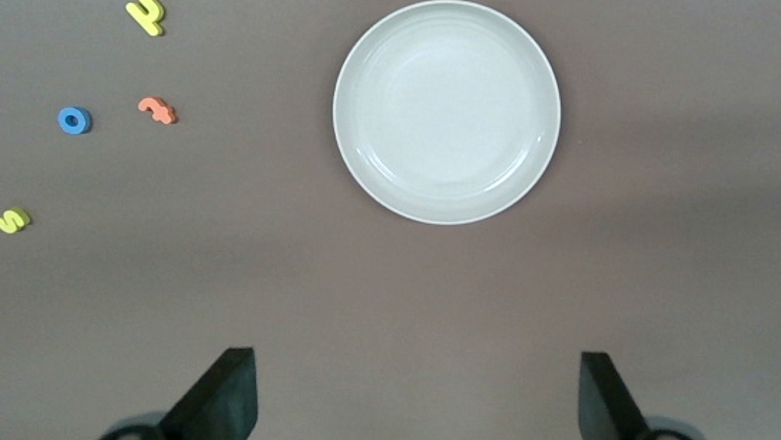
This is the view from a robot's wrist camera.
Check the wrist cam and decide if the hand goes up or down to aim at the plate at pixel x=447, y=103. Up in the wrist-cam view.
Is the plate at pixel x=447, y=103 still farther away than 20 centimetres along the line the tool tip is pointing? yes
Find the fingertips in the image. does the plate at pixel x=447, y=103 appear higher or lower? The plate at pixel x=447, y=103 is higher in the image.
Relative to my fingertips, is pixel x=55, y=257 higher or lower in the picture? In the picture, pixel x=55, y=257 appears higher than the fingertips.
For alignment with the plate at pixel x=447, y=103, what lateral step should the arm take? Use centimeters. Approximately 0.4 centimetres to the right.
